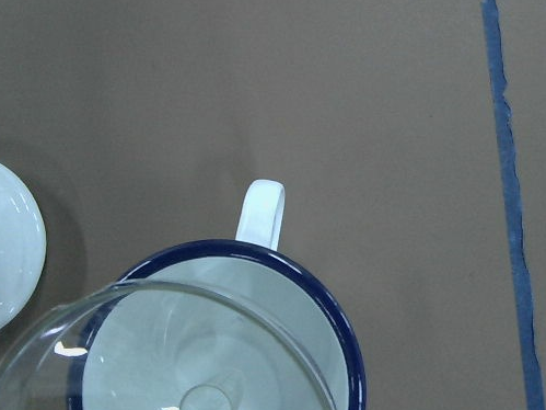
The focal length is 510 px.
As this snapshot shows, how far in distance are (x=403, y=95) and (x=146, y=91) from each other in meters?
0.15

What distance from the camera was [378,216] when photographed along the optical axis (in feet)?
0.93

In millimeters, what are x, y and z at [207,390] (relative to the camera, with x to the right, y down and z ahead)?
(-24, 69, 194)

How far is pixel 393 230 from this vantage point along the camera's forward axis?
28.2 centimetres

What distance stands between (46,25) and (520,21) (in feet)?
0.92

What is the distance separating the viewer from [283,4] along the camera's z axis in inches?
11.68

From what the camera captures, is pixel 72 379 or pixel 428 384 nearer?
pixel 72 379

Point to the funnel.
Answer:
(161,363)

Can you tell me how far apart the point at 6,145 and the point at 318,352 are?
8.91 inches

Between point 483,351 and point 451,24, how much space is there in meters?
0.18

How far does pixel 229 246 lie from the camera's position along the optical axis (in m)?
0.20

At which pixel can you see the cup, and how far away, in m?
(330, 309), 0.193 m

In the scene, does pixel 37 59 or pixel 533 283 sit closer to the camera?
pixel 533 283

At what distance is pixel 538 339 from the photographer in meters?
0.27

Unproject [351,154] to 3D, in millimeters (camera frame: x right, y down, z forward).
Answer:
(45, -29, 287)

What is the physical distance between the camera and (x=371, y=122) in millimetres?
288

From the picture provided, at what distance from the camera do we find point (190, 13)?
0.989 ft

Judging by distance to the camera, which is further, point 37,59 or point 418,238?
point 37,59

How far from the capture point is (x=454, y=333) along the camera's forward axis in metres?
0.28
